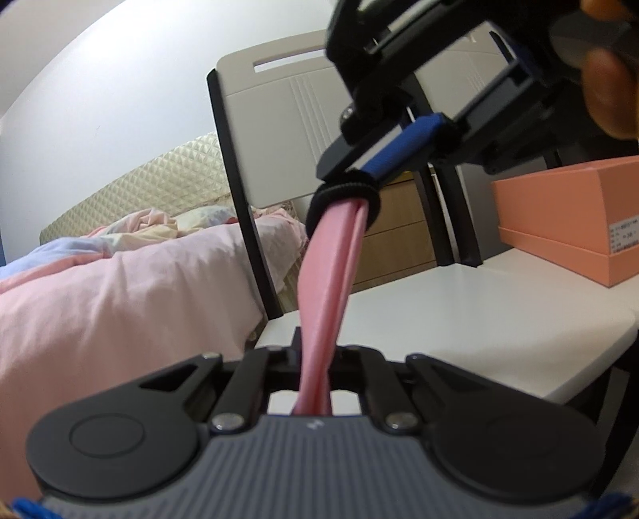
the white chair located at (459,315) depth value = 12 inches
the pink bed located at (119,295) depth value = 9 inches
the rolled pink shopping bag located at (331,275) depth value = 5 inches
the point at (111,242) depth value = 16 inches
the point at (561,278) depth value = 11 inches
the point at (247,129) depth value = 19 inches
